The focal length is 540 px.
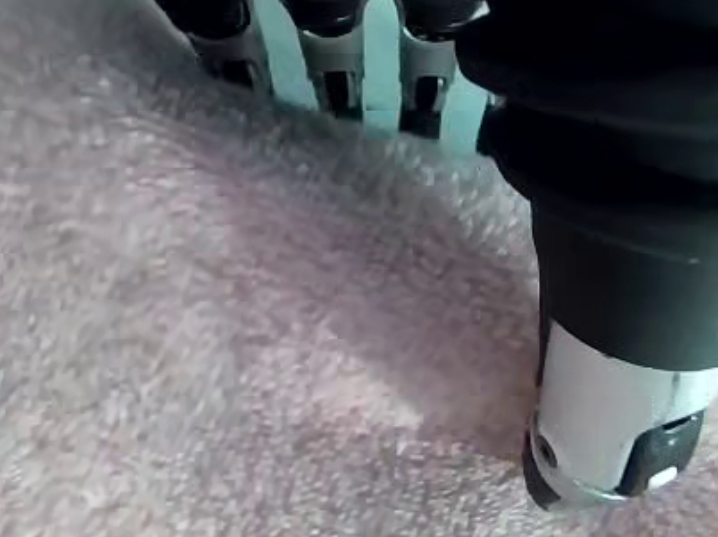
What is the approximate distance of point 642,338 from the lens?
75 millimetres

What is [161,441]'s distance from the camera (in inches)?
4.33

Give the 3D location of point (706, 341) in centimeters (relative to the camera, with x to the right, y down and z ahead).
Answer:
(4.9, 1.0, 7.3)

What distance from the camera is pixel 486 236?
0.426ft

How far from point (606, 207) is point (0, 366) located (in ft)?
0.389

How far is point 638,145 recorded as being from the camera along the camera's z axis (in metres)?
0.060

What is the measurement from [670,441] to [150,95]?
0.133m

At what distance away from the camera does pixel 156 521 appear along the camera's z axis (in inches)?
4.15

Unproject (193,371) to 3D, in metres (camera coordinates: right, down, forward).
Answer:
(-0.034, 0.022, 0.114)

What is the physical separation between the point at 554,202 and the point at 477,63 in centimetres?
2.2

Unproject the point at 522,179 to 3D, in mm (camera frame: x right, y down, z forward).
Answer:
(22, -12, 73)

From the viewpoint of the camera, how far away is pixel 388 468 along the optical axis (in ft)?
0.358

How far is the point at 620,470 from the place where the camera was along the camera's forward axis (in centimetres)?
9.3

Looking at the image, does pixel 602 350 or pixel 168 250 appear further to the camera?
pixel 168 250

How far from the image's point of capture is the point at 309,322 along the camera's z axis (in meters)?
0.119

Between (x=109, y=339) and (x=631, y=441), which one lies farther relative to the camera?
(x=109, y=339)

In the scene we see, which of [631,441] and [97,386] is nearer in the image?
[631,441]

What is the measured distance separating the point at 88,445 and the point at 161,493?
1.8 centimetres

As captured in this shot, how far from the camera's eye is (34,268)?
0.386 ft
